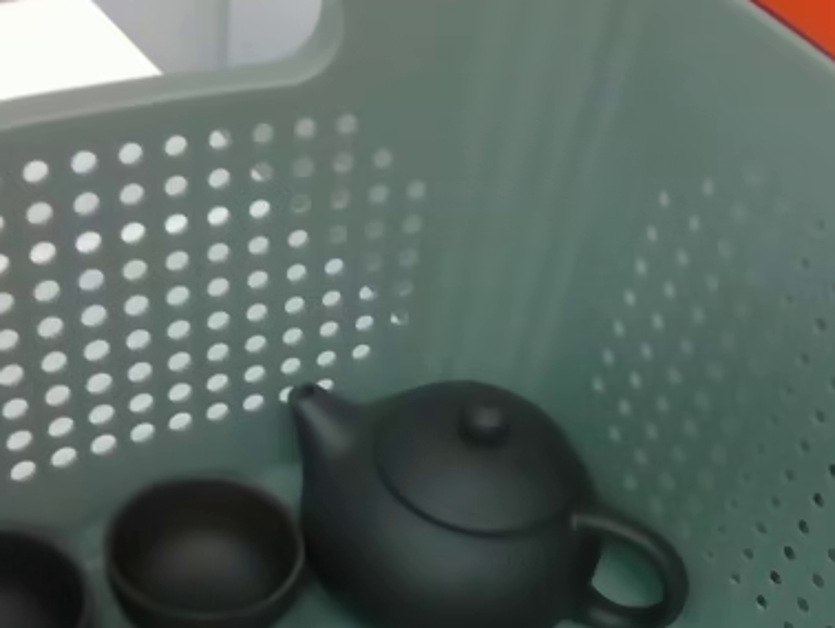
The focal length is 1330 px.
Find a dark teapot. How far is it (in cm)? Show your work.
Location: (456, 522)
Edge pixels: (303, 521), (623, 515)
Size in pixels = √((623 − 303)² + (521 − 515)²) = 320 px
Physical size ≈ 8.4 cm
Distance from the camera = focal length × physical size / size in pixels = 1330 × 8.4 / 320 = 34.9 cm
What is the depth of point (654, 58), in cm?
30.8
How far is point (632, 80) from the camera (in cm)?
31.4
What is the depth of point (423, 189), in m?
0.336
